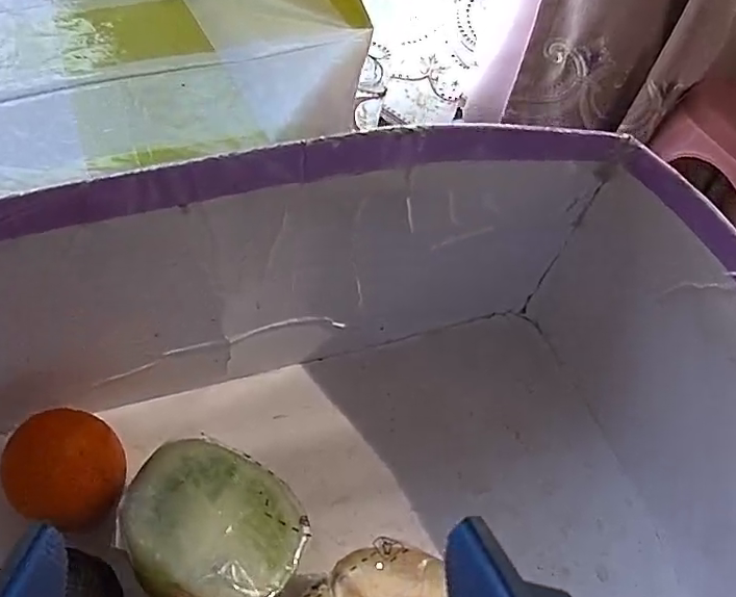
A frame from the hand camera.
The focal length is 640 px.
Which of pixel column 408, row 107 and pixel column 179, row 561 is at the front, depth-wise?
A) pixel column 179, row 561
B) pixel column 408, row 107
A)
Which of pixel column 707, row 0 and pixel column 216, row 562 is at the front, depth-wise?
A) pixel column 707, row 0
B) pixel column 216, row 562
B)
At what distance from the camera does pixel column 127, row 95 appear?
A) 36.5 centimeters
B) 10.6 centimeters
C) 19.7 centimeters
C)
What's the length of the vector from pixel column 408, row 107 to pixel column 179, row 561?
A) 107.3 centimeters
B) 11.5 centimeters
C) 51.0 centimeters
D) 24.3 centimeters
A)
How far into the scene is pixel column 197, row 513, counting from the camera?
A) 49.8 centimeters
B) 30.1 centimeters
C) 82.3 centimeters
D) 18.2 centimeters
D)
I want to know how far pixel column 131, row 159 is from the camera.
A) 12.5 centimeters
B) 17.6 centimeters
B)
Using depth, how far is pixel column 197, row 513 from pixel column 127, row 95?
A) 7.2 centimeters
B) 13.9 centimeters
B)
